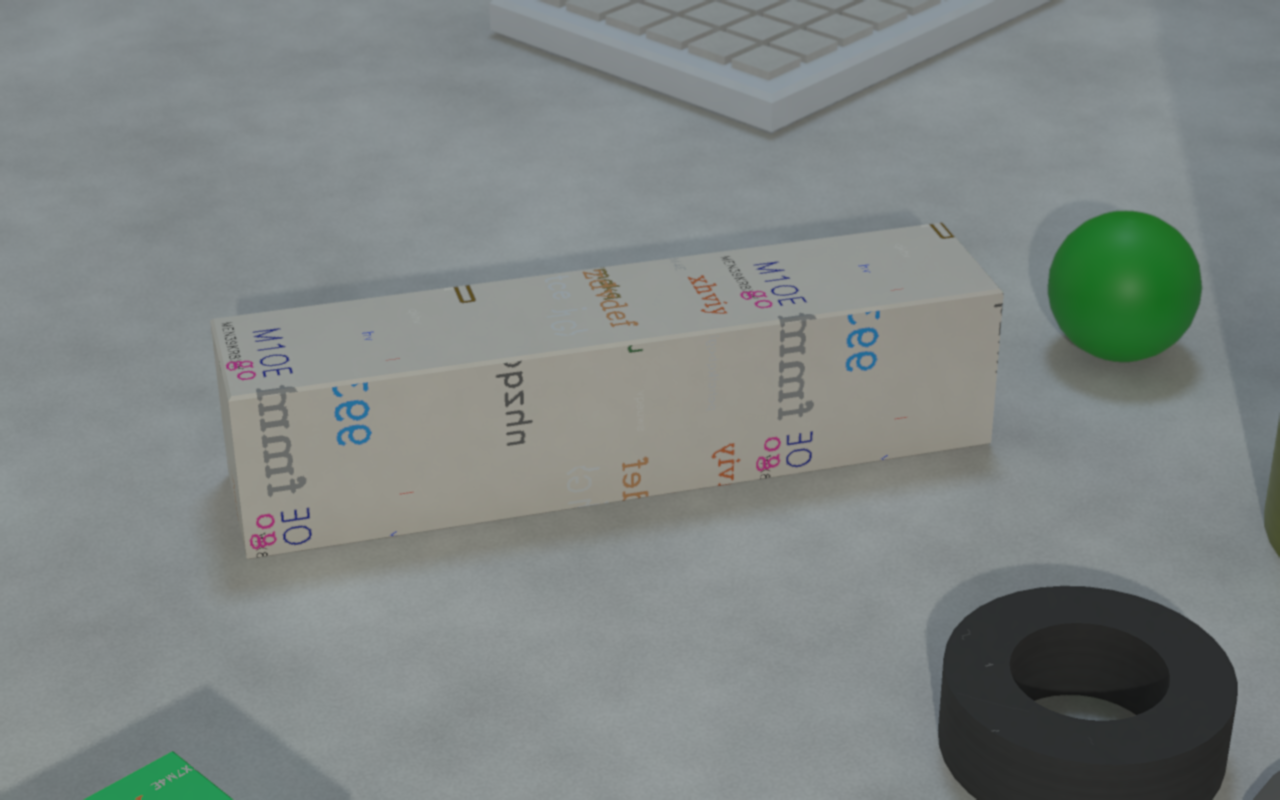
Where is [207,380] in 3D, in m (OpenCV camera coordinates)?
(-0.114, -0.005, 0.600)

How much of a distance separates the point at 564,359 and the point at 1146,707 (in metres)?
0.151

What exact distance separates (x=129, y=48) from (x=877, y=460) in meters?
0.362

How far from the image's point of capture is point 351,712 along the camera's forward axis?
1.576 feet

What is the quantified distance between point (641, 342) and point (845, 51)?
0.845ft

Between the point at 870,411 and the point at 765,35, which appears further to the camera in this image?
the point at 765,35

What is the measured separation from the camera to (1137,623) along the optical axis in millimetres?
473

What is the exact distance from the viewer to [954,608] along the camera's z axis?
510 millimetres

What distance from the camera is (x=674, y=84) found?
750mm

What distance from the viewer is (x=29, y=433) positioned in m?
0.578

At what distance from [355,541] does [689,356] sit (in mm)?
89

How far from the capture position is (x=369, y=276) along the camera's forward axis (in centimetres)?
64.9

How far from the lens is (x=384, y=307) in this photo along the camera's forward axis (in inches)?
21.31

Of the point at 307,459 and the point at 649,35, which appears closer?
the point at 307,459

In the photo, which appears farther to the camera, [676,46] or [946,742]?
[676,46]

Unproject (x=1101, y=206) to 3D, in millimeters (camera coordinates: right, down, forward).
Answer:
(139, -58, 684)

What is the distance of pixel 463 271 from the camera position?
0.652 meters
